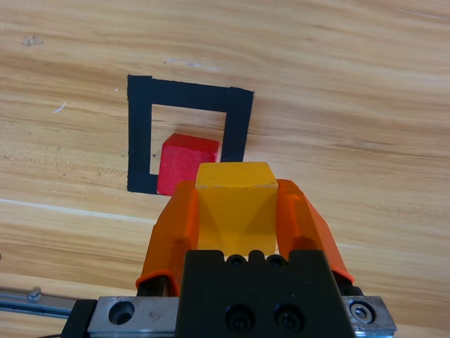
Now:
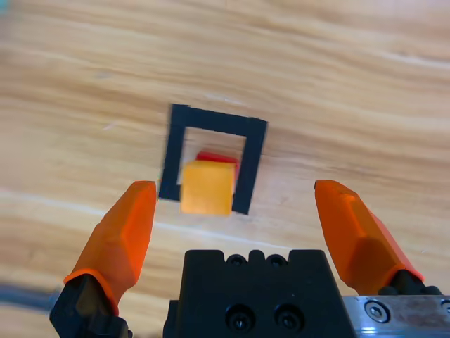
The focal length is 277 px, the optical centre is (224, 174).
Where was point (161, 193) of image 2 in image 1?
[129, 184]
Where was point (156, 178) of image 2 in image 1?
[123, 168]
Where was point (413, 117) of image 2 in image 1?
[444, 75]
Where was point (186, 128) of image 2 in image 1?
[153, 106]
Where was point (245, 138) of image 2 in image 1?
[225, 114]
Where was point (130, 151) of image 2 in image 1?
[86, 138]
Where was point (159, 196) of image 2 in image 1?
[128, 187]
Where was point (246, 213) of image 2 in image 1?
hidden
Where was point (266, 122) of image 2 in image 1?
[252, 93]
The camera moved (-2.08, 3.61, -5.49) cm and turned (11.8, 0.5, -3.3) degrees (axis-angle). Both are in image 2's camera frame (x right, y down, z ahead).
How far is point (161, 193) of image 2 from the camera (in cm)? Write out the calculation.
Same point in image 1: (129, 184)
Lens distortion: small
Without the rotation = (129, 184) rotated by (-11.8, -0.5, 3.3) degrees = (122, 237)
Disparity in y = 237 - 193 = 44 px
Pixels from centre = 237 - 174 = 63 px
Depth = (focal length * move down - pixels from centre * move ahead) / disparity = (277 * 3.61 - 63 * (-5.49)) / 44 = (999.97 - (-345.87)) / 44 = 1345.84 / 44 = 30.6 cm
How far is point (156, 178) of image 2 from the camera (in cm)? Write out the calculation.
Same point in image 1: (123, 168)
Lens distortion: small
Without the rotation = (123, 168) rotated by (-11.8, -0.5, 3.3) degrees = (118, 220)
Disparity in y = 220 - 178 = 42 px
Pixels from centre = 220 - 174 = 46 px
Depth = (focal length * move down - pixels from centre * move ahead) / disparity = (277 * 3.61 - 46 * (-5.49)) / 42 = (999.97 - (-252.54)) / 42 = 1252.51 / 42 = 29.8 cm
